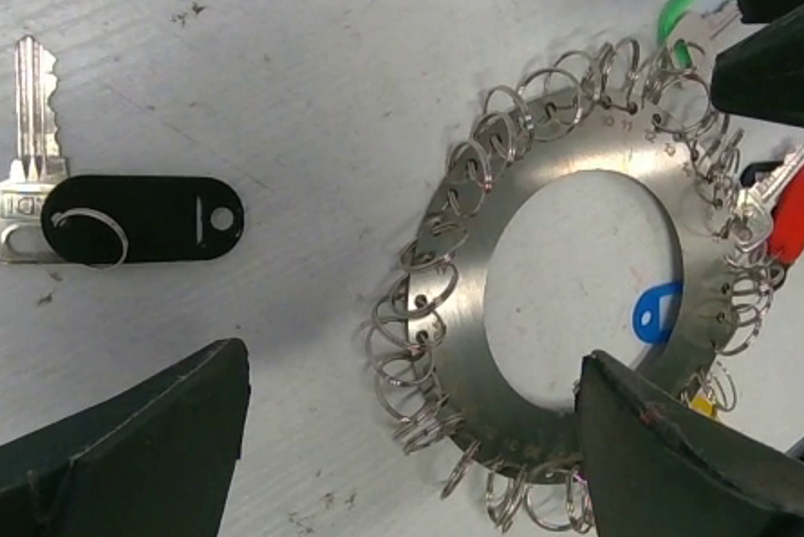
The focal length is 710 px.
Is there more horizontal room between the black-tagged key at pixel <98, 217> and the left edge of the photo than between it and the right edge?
no
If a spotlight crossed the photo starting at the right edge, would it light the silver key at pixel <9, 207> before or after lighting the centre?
after
